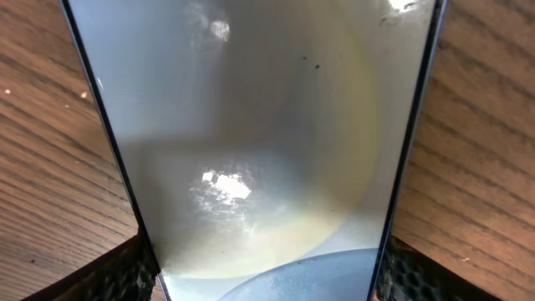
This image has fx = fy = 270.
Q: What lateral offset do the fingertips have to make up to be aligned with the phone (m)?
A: left: 0.001 m
